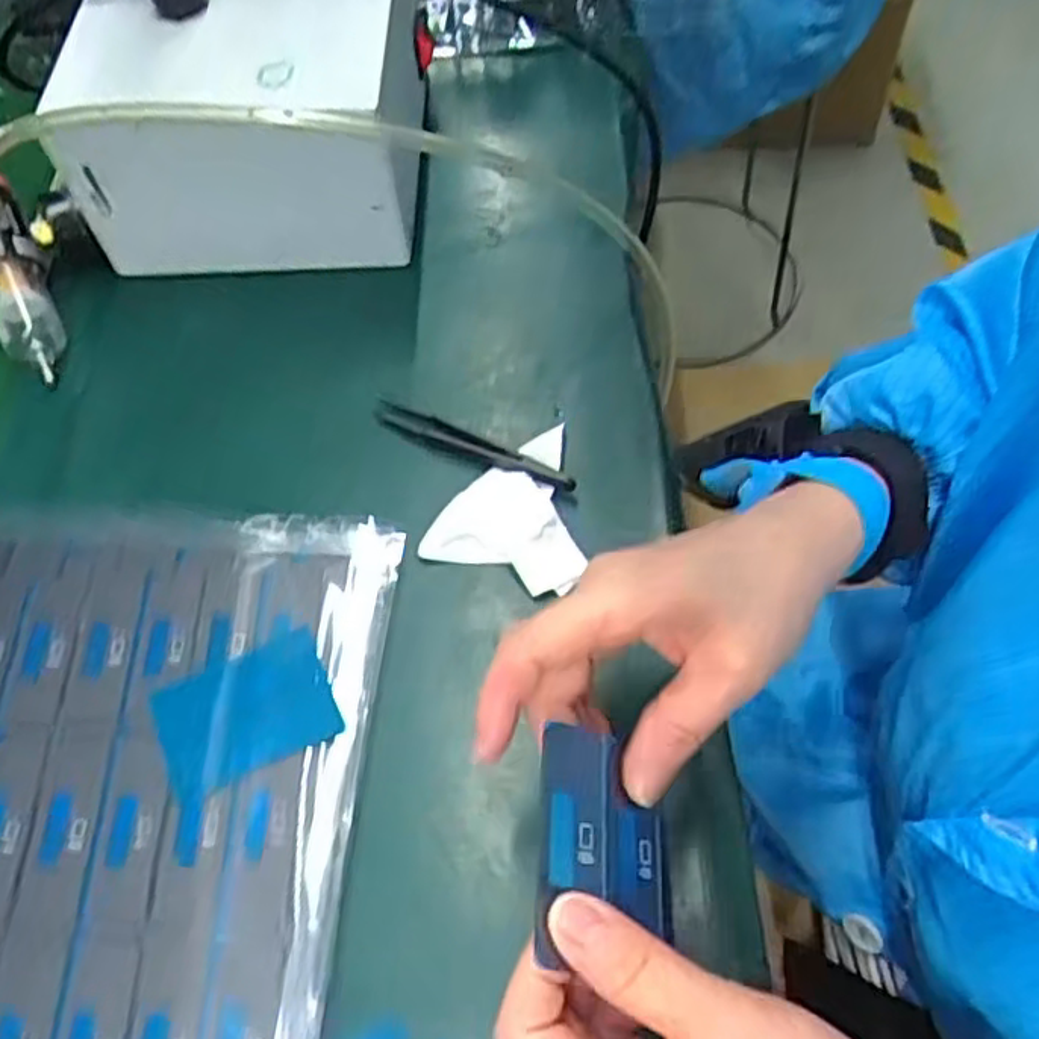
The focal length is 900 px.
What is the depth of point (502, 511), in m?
0.41
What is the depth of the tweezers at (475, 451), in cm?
43.7
